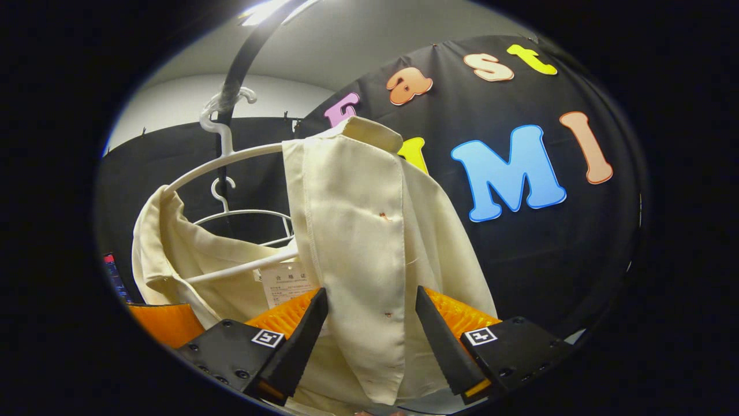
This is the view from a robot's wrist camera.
**Question:** The point at 428,136 vs the point at 506,251, which is nearer the lens?
**Answer:** Looks like the point at 506,251.

**Question:** how far away is the point at 428,136 from the point at 506,251
**Answer:** I'd say 559 mm.

**Question:** Please report the distance between the lens and the point at 520,202.
**Answer:** The point at 520,202 sits about 444 mm away.

**Question:** Who is nearer to the camera, the point at 336,116 or the point at 418,100?
**Answer:** Looks like the point at 418,100.

**Question:** Is the point at 247,166 or is the point at 491,284 the farther one from the camera?
**Answer:** The more distant is the point at 247,166.

